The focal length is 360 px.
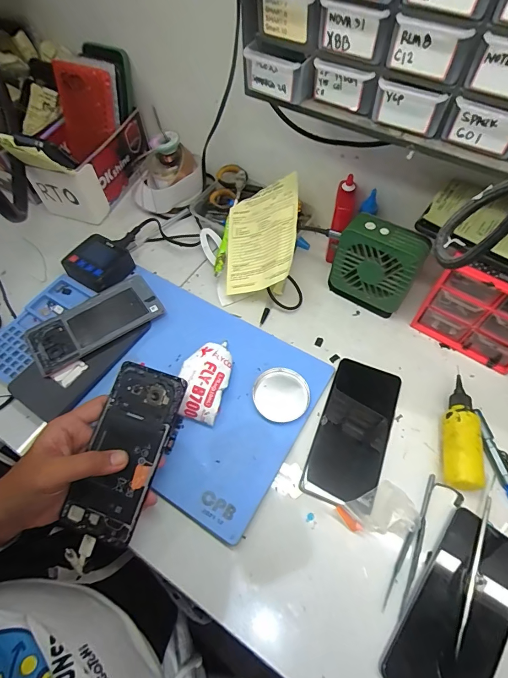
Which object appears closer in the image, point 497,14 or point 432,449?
point 497,14

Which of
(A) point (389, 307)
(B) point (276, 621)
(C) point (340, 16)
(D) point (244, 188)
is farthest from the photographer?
(D) point (244, 188)

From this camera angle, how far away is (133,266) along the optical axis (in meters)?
0.51

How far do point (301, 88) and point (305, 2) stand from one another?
0.05m

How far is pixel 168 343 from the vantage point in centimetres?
45.8

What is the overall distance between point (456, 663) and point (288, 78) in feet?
1.63

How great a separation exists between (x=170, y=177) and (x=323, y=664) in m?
0.60

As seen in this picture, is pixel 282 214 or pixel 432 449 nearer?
pixel 432 449

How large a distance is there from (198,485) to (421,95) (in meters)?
0.39

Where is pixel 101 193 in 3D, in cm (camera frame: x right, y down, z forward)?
(-23.5, -22.5, 56.2)

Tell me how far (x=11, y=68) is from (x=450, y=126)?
67.4cm

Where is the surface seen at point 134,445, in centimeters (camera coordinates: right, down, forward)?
(-11.6, 10.4, 35.6)

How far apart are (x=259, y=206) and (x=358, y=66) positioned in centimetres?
24.4

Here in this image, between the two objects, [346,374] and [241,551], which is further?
[346,374]

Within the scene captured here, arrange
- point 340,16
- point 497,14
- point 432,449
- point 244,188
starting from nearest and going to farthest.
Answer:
point 497,14
point 340,16
point 432,449
point 244,188

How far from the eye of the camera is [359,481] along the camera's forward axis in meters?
0.38

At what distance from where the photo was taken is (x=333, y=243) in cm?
47.2

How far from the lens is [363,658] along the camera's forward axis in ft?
1.02

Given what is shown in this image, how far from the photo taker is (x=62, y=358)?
1.430 ft

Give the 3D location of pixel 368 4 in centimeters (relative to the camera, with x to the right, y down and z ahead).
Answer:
(7.6, -22.3, 24.4)

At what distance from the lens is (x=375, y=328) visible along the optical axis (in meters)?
0.47

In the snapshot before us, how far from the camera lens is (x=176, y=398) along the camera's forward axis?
36.3 cm

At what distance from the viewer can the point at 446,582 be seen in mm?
328
